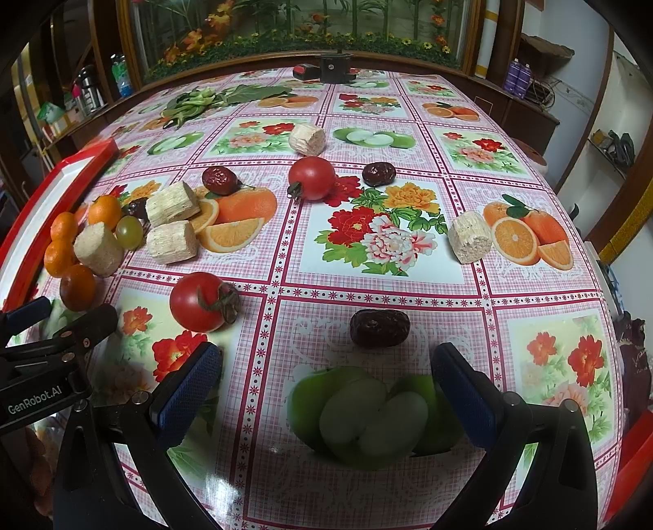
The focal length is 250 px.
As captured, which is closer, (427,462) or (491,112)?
(427,462)

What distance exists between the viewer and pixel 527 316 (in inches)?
4.44

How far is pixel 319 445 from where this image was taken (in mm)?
89

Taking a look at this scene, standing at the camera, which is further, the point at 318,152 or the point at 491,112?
the point at 491,112

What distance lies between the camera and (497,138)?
228 mm

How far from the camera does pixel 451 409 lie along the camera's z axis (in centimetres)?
9.4

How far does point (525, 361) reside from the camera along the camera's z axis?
9.9 cm

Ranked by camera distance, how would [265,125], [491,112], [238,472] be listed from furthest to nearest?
[491,112] → [265,125] → [238,472]

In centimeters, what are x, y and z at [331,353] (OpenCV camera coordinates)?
(0.3, 3.8, 11.4)

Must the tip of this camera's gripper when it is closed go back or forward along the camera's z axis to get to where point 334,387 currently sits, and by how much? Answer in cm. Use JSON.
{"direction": "back", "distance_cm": 2.5}

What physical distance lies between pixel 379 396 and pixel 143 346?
0.421 feet

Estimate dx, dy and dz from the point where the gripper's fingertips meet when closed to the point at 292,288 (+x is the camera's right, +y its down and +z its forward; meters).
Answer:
(-0.018, -0.028, 0.004)

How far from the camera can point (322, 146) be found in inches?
8.01

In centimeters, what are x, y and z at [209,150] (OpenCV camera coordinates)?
(-12.0, -12.7, 22.0)

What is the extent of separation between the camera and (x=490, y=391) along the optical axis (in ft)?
0.211

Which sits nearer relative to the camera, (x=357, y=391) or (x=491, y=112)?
(x=357, y=391)

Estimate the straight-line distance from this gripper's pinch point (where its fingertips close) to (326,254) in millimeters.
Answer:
49

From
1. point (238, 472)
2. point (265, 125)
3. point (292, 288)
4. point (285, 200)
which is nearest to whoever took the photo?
point (238, 472)

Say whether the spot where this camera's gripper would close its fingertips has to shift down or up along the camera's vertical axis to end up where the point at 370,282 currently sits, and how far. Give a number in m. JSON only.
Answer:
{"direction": "up", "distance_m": 0.031}

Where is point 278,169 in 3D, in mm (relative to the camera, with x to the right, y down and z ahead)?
(-38, -85, 195)

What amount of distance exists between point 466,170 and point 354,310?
176 millimetres

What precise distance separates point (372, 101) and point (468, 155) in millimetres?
181

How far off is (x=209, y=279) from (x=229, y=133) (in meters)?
0.216

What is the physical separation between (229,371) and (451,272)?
0.437 feet

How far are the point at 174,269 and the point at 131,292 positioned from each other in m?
0.037

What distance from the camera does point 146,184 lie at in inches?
7.71

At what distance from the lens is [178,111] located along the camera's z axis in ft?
0.949
